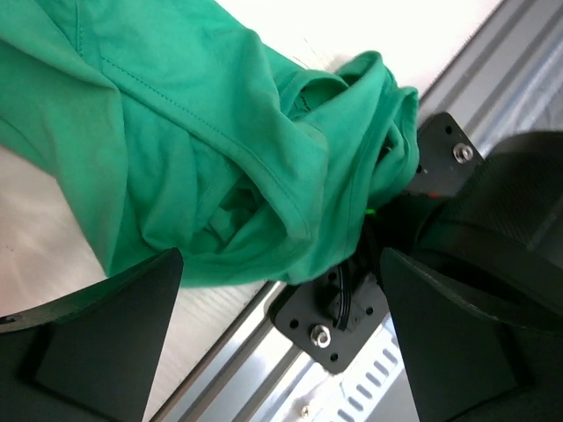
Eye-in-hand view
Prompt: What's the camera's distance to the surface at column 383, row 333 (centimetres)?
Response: Depth: 25.8 cm.

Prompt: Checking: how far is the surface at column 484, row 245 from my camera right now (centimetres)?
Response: 11.9 cm from the camera.

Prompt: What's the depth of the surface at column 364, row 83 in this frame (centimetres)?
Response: The surface at column 364, row 83 sits about 19.5 cm away.

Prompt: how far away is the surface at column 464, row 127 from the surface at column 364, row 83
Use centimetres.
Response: Around 12.6 cm.

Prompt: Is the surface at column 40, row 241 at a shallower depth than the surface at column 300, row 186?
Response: No.

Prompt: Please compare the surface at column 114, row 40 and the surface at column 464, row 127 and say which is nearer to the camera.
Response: The surface at column 114, row 40 is in front.

